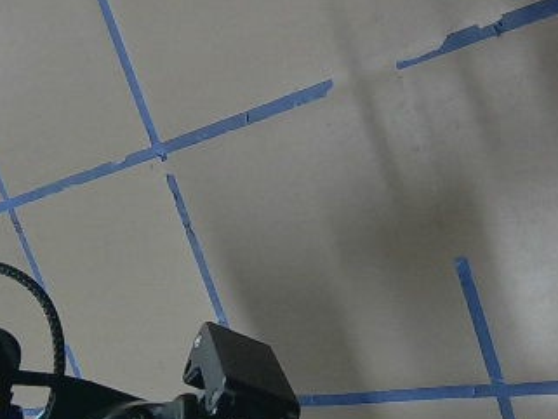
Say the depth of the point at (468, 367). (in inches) About 22.6in.
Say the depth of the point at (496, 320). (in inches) About 21.6in.
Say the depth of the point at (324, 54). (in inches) About 22.2in.
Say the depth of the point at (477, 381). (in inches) About 22.5in.
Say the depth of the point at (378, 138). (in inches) About 22.0in.
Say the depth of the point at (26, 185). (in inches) About 31.8in.
